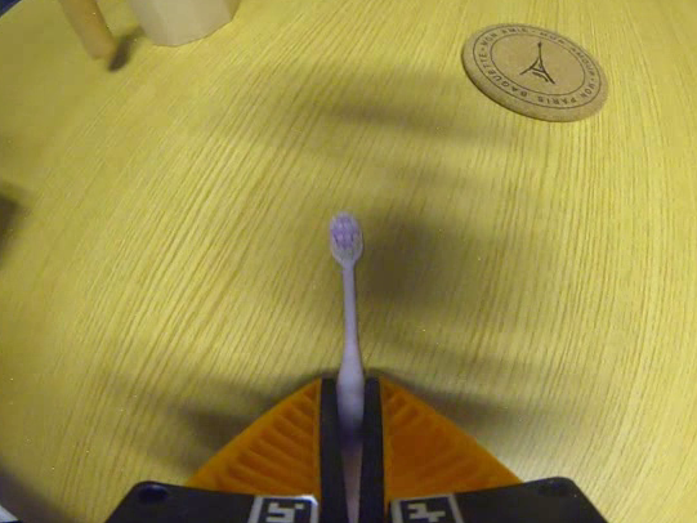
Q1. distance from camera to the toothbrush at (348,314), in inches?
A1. Approximately 6.3 inches.

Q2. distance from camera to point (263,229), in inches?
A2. Approximately 7.4 inches.

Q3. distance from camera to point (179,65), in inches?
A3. Approximately 9.2 inches.

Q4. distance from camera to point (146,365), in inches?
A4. Approximately 6.7 inches.

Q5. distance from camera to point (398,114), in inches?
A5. Approximately 8.1 inches.

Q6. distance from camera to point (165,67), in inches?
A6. Approximately 9.2 inches.

